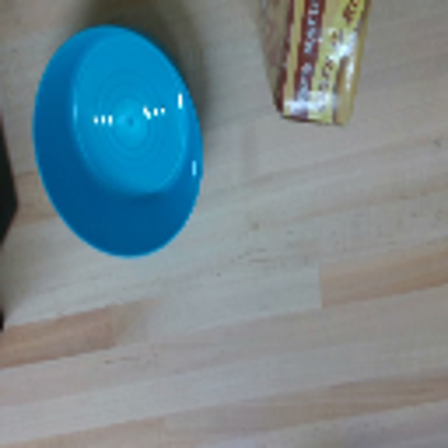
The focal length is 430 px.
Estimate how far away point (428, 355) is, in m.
0.448
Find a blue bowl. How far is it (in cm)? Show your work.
Location: (113, 141)
Edge pixels: (33, 140), (201, 140)
Apparent span = 201 - 33 = 168 px
Physical span ≈ 14.9 cm
Depth = focal length · physical span / apparent span = 430 · 14.9 / 168 = 38.1 cm
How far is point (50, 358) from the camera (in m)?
0.473
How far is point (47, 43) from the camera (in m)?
0.396
